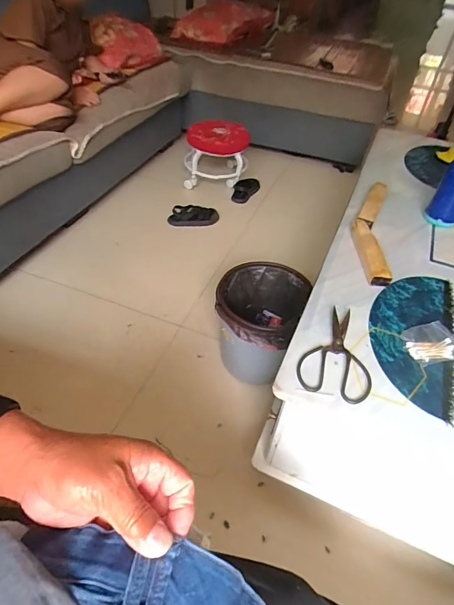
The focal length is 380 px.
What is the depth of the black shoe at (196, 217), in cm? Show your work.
Edge pixels: (167, 218), (219, 218)
Real size across the view ≈ 21.9 cm
Apparent size = 219 - 167 = 52 px
Depth = focal length · real size / apparent size = 380 · 21.9 / 52 = 160.0 cm
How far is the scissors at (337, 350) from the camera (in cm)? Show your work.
Edge pixels: (348, 310), (349, 404)
Real size across the view ≈ 16.0 cm
Apparent size = √((349 - 348)² + (404 - 310)²) = 94 px
Depth = focal length · real size / apparent size = 380 · 16.0 / 94 = 64.7 cm
